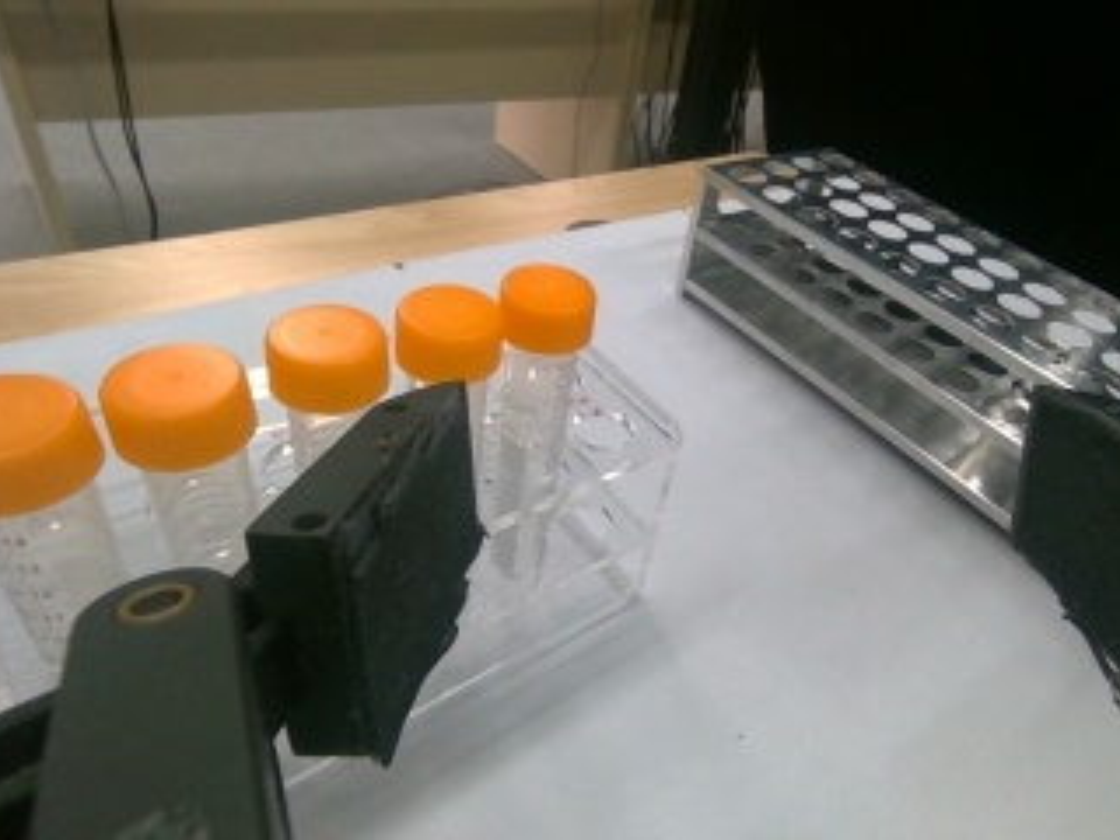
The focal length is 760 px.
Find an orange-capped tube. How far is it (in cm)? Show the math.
Location: (327, 341)
Endpoints: (278, 396), (388, 361)
Span in the image = sqrt((388 - 278)^2 + (396 - 361)^2) = 115 px
Actual span ≈ 2.0 cm
Distance = focal length * actual span / span in the image = 760 * 2.0 / 115 = 13.2 cm
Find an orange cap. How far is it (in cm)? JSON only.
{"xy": [15, 453], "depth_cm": 10.5}
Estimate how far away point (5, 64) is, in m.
1.135
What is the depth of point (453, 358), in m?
0.146
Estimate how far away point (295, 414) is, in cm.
13.7
